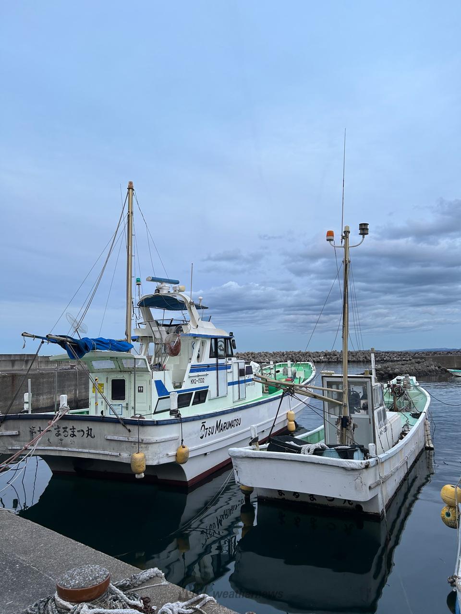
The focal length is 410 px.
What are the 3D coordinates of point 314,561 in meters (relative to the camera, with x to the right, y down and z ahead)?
(1.52, 4.61, 7.44)

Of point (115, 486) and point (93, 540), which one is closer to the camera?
point (93, 540)

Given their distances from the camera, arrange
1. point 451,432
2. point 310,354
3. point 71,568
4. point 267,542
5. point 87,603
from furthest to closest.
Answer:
point 310,354 > point 451,432 > point 267,542 > point 71,568 > point 87,603

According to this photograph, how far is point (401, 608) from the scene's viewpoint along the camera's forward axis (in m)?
6.21

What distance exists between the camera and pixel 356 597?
648 centimetres

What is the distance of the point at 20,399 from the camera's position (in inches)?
810

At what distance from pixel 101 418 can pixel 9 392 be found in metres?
11.8

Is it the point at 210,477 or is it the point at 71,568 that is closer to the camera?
the point at 71,568

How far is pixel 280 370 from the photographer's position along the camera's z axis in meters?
23.1

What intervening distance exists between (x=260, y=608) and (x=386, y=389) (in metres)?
14.9

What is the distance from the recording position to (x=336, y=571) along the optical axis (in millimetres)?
7137

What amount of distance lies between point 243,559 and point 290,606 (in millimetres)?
1634

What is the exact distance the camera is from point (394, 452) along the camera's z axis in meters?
9.66

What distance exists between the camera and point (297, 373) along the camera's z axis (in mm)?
25422

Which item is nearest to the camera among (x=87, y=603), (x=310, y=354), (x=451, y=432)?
(x=87, y=603)

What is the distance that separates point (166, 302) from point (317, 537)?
9079 mm

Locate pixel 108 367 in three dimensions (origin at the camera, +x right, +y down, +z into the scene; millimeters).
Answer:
(-3510, 1751, 11859)

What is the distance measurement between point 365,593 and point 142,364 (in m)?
7.57

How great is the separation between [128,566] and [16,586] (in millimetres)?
1168

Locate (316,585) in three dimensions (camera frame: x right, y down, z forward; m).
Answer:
(1.41, 4.58, 6.75)

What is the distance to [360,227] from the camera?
10.3 meters

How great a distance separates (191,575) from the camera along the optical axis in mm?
7262

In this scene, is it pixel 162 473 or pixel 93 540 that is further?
pixel 162 473
